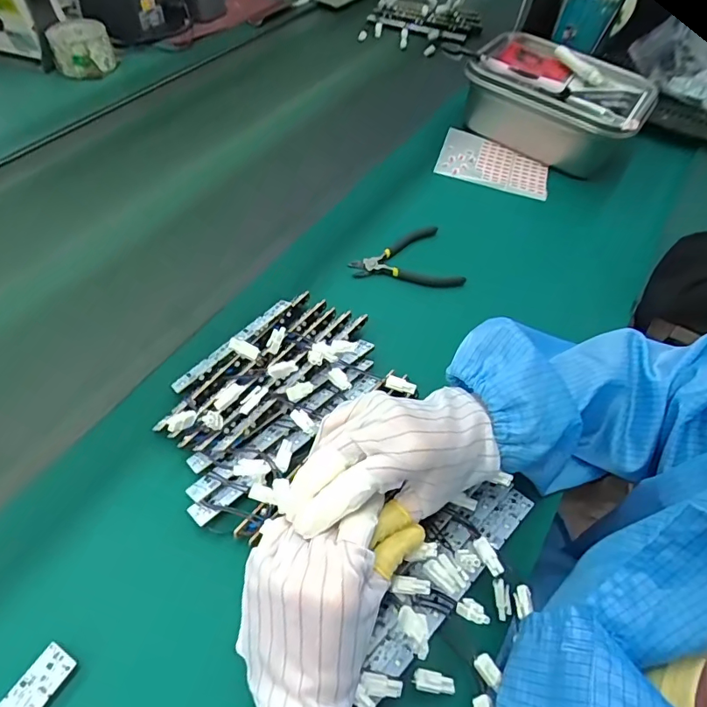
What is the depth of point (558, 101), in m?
0.647
